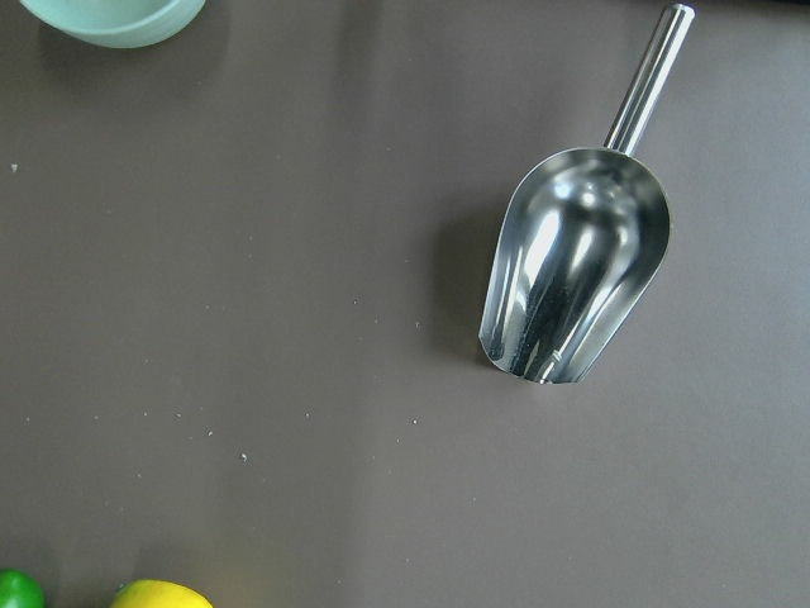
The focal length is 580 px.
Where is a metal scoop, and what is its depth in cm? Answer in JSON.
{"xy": [577, 259], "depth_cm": 36.7}
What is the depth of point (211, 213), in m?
0.395
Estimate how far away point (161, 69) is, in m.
0.405
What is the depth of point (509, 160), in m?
0.392
